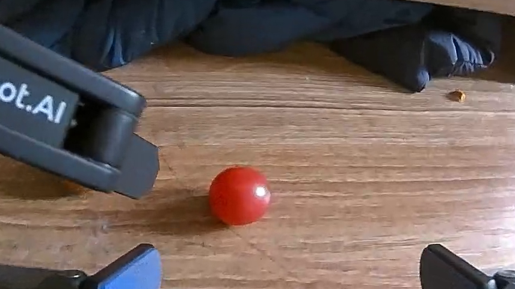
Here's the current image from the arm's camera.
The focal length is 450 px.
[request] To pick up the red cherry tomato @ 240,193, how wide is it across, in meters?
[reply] 0.024 m
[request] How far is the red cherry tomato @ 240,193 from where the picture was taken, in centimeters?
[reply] 17.3 cm
